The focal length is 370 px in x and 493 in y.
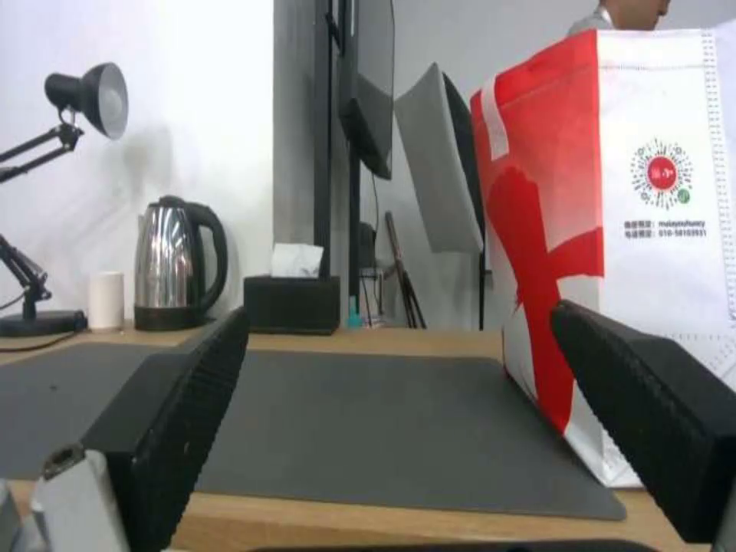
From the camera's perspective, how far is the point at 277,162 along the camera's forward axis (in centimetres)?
95.1

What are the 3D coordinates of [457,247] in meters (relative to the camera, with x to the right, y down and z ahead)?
(0.473, -0.137, 2.139)

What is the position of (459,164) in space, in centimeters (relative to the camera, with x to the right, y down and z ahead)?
(38.1, -38.5, 167.4)

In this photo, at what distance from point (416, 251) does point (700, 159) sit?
11.244 feet

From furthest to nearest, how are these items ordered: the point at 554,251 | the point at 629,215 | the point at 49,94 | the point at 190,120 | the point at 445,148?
the point at 445,148
the point at 190,120
the point at 49,94
the point at 554,251
the point at 629,215

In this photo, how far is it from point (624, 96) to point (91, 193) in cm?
119.4

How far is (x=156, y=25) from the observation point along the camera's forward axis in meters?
0.94

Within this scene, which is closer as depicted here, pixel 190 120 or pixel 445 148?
pixel 190 120

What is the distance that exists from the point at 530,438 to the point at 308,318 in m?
0.55

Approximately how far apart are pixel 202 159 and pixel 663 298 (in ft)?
3.18

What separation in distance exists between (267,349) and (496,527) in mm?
530

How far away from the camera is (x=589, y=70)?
0.30 m

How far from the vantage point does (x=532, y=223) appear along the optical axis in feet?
1.12

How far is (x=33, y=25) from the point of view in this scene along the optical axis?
984 mm

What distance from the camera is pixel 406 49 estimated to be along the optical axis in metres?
3.09

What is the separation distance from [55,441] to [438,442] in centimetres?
36.3

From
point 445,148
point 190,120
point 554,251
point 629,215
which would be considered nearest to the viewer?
point 629,215

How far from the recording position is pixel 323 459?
326 mm

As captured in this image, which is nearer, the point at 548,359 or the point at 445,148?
the point at 548,359

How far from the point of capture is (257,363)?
1.979ft

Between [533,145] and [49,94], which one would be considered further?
[49,94]

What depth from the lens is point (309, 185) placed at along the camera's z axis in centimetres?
115.3

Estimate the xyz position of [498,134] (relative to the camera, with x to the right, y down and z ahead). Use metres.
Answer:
(0.122, -0.106, 0.367)
